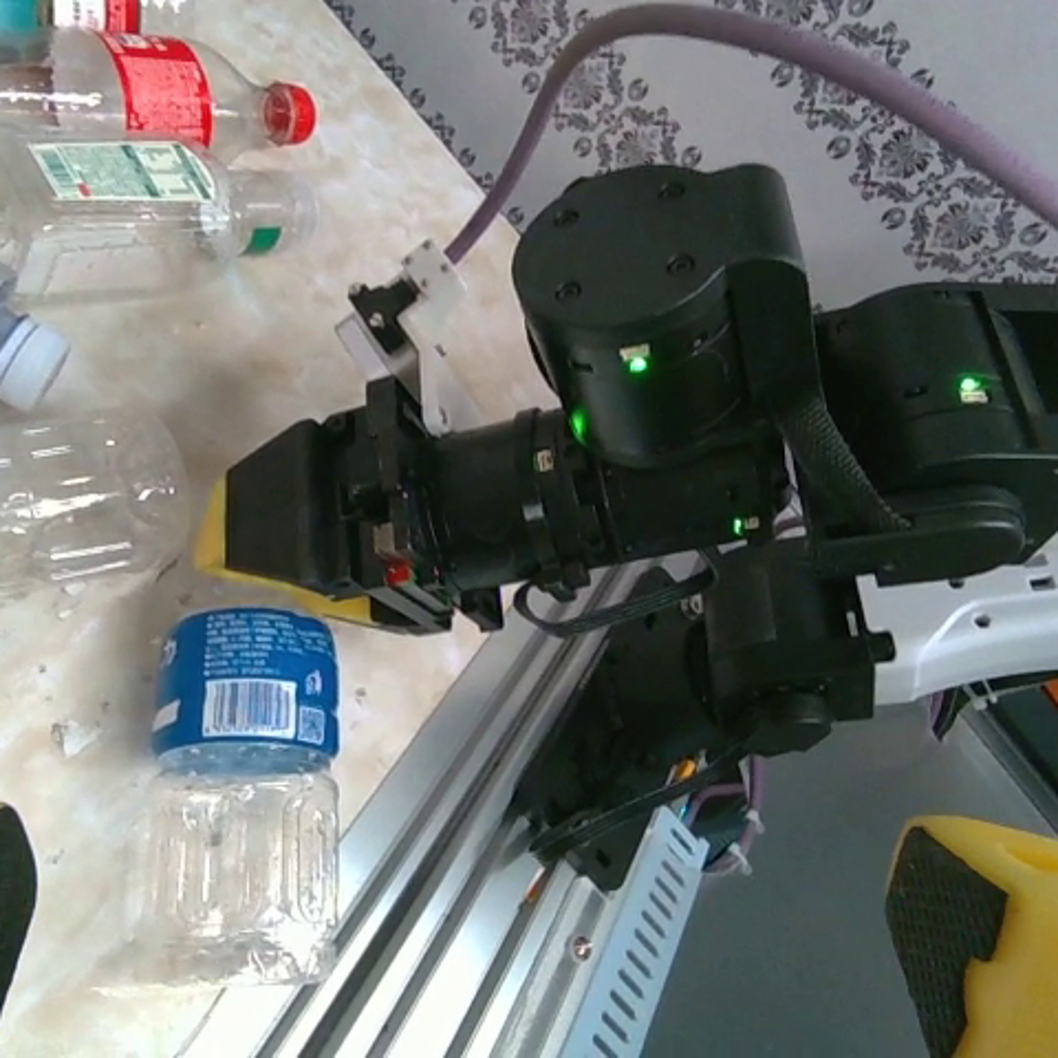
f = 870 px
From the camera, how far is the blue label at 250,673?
288 millimetres
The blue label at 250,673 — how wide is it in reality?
60 millimetres
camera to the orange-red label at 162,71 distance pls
383 millimetres
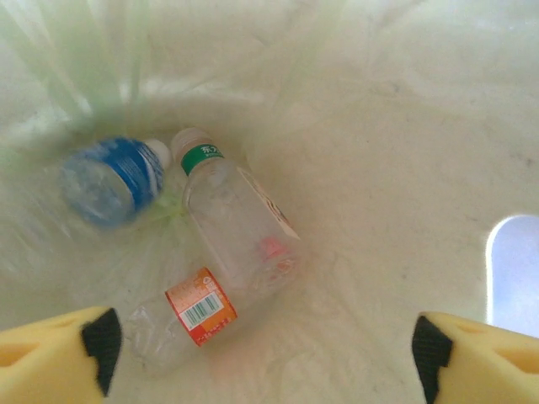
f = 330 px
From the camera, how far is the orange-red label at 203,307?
271 millimetres
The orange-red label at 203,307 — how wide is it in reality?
41 millimetres
